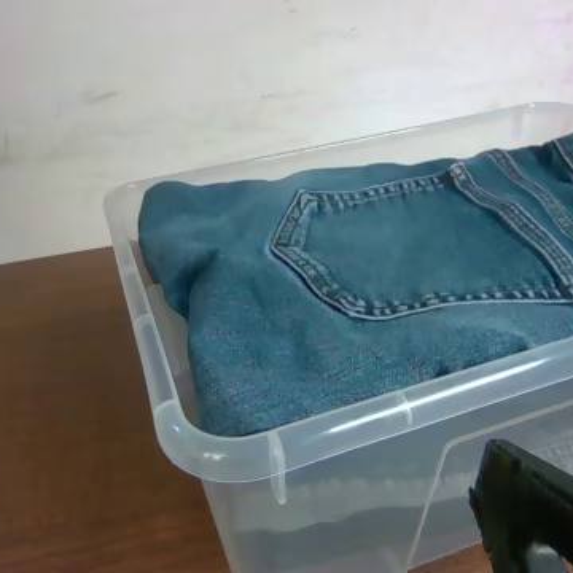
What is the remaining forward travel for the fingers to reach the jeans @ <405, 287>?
Approx. 17.5cm.

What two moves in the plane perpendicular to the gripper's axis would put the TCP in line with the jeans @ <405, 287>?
To center the jeans @ <405, 287> on the tool axis, the gripper moves 9.2cm right and 4.8cm down.

